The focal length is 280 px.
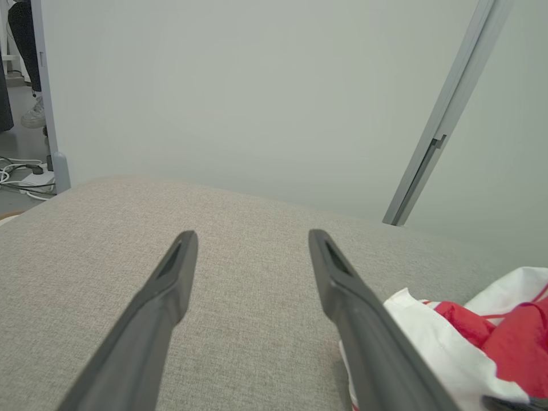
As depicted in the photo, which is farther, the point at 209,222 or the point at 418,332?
the point at 209,222

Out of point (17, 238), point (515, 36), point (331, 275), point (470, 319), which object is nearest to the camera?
point (331, 275)

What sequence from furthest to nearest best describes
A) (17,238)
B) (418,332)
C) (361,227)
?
(361,227), (17,238), (418,332)

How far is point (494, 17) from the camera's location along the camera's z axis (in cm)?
56.6

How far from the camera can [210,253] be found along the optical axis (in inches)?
12.07

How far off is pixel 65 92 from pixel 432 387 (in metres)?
0.912

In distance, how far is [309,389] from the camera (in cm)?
20.2

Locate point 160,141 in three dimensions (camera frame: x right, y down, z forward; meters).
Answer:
(-0.299, -0.167, 0.729)

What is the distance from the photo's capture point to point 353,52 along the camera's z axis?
61.2cm

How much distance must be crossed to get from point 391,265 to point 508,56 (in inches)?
22.74

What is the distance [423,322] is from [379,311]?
179mm

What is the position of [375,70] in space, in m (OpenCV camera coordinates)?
(0.224, -0.297, 0.624)

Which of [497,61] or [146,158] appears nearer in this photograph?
[497,61]

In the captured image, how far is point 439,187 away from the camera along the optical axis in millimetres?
738

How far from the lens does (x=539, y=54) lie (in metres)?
0.584

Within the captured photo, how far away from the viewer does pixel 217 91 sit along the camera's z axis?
26.17 inches

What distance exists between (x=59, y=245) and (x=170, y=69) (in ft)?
1.705

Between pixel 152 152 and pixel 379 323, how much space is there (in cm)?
78.2

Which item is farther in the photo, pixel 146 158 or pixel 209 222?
pixel 146 158

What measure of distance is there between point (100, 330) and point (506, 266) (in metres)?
0.528

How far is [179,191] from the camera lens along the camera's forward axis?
43.6 cm

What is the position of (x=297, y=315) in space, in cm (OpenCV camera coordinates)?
(2.0, 9.8, 25.4)

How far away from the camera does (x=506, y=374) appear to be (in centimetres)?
21.0
